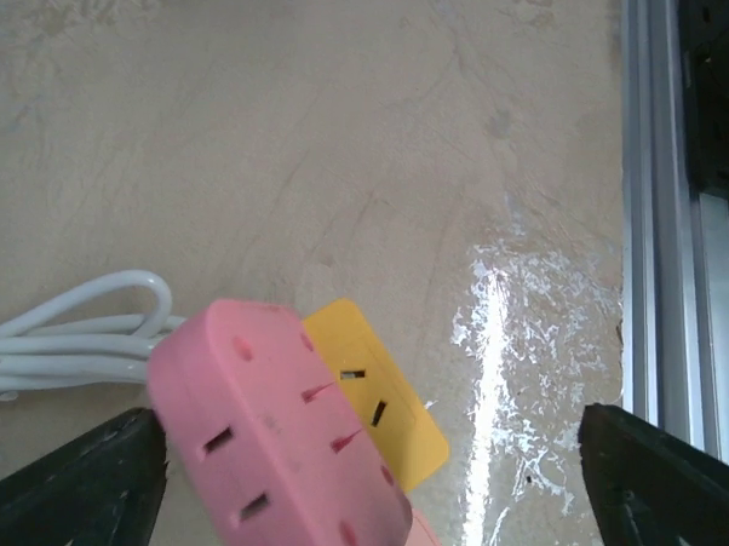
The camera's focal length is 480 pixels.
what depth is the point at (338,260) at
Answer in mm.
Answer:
Estimated at 249 mm.
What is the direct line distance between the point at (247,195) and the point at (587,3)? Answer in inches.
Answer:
The distance is about 11.8 in.
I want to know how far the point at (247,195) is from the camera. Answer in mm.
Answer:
Depth: 250 mm.
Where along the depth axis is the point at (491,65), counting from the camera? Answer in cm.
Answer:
31.2 cm, roughly.
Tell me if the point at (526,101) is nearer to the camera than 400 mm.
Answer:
yes
